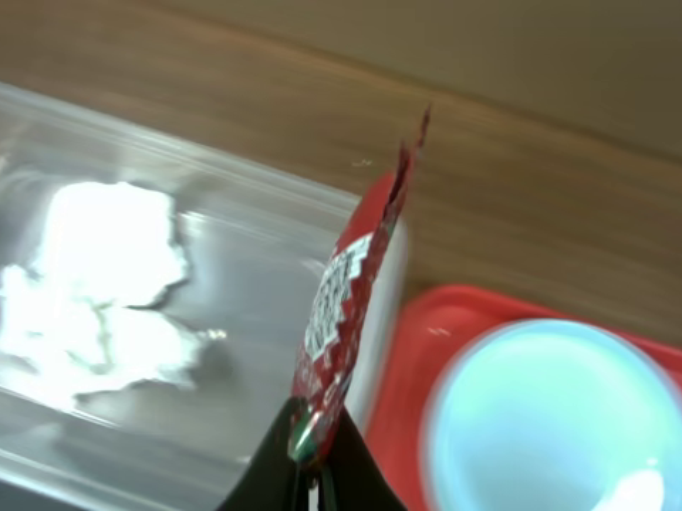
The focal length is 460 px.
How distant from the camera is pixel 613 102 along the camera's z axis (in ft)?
1.177

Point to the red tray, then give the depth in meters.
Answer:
[459, 307], 0.342 meters

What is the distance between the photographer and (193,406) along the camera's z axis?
310 millimetres

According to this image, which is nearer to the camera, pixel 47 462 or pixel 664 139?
pixel 47 462

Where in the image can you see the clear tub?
(147, 425)

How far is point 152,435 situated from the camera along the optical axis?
304mm

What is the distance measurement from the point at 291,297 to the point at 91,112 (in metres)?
0.218

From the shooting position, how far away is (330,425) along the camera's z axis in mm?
69

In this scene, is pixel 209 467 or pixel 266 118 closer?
pixel 209 467

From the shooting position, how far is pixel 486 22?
0.317 metres

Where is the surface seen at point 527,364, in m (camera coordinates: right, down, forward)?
(0.133, 0.078, 0.336)

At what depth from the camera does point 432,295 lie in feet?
1.123

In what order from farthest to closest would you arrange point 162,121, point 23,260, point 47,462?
1. point 162,121
2. point 23,260
3. point 47,462

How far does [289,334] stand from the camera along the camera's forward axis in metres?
0.324

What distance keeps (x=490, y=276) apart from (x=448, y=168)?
0.092 m

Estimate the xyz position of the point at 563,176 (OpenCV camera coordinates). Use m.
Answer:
(0.179, -0.064, 0.381)

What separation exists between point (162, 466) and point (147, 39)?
0.334 metres

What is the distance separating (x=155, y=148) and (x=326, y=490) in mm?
342

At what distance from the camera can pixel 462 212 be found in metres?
0.365
